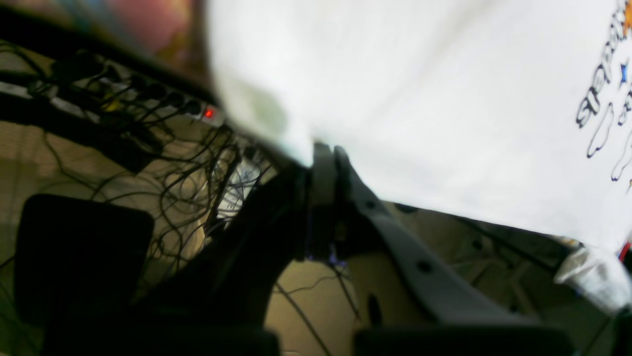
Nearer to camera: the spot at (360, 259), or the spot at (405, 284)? The spot at (405, 284) sits closer.
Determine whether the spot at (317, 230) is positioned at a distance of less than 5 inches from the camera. yes
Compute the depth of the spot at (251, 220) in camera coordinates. Somewhere near 3 inches.
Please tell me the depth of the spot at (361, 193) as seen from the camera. Estimated at 4 inches.
